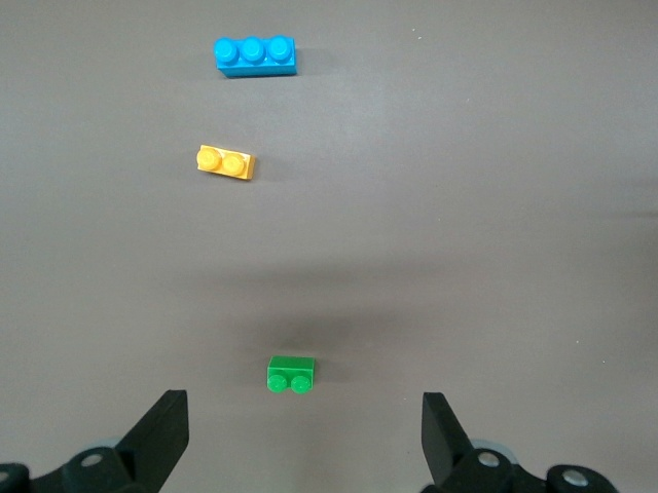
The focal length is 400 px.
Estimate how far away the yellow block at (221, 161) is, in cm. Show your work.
Actual span ≈ 6.9 cm
Endpoints: (196, 156), (253, 168)
Apparent span = √((253 - 196)² + (168 - 156)²) = 58 px
Depth = focal length · actual span / apparent span = 400 · 6.9 / 58 = 47.6 cm
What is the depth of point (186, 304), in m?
0.57
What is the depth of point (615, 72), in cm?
51.7
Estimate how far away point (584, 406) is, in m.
0.60
